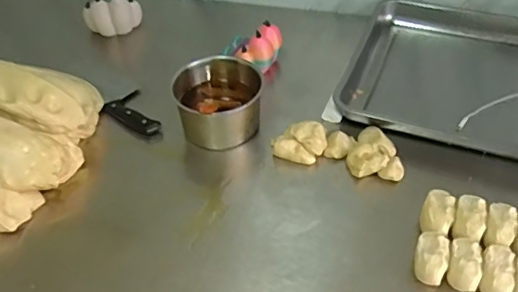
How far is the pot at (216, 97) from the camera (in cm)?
89.6
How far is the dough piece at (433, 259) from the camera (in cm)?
67.7
